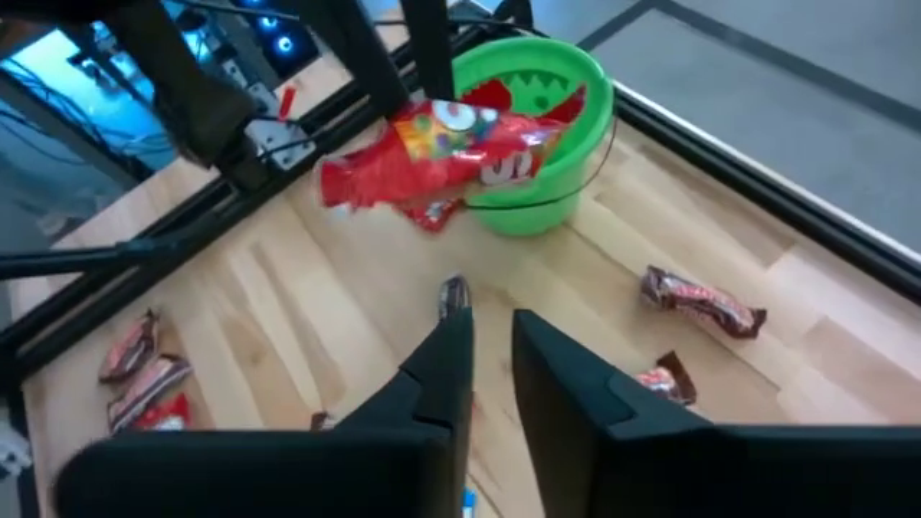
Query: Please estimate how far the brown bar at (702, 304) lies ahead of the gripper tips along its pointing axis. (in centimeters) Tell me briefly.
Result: Approximately 24.9 cm.
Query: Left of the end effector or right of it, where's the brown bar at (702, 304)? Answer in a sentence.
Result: The answer is right.
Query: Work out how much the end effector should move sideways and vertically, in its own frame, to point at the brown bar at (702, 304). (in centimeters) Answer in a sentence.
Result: The gripper should go 19.0 cm to the right and 11.6 cm down.
